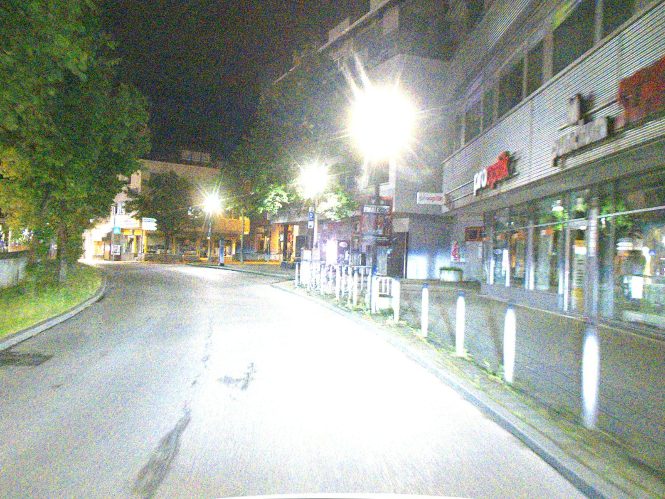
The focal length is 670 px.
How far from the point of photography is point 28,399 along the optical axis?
6.82m

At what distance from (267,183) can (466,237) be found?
1070cm

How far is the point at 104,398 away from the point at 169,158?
63834mm

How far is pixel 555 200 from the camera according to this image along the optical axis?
19930 mm

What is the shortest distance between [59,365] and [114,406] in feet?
7.95

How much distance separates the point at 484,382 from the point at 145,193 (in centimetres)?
6246

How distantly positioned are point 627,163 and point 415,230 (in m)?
22.5

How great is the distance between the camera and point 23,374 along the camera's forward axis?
26.8 ft

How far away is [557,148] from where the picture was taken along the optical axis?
13380 millimetres

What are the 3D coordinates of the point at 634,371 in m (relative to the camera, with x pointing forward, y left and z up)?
(8.52, -3.79, -1.45)

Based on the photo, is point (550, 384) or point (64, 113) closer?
point (550, 384)

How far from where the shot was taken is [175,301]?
19429mm

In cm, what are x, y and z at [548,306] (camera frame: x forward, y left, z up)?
(1840, -586, -148)

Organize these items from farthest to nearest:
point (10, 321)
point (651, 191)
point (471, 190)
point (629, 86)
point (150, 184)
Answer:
point (150, 184), point (471, 190), point (651, 191), point (10, 321), point (629, 86)

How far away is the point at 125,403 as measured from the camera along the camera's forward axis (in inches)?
266

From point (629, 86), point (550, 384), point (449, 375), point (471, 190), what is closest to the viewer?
point (550, 384)

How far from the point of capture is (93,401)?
6.81m

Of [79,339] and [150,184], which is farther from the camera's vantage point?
[150,184]

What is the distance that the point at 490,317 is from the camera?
15.0m

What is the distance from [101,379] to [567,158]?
9.69 meters

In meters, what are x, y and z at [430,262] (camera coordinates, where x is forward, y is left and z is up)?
(35.30, -5.15, -0.64)

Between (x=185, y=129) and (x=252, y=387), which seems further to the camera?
(x=185, y=129)

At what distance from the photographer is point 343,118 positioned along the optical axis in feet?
109
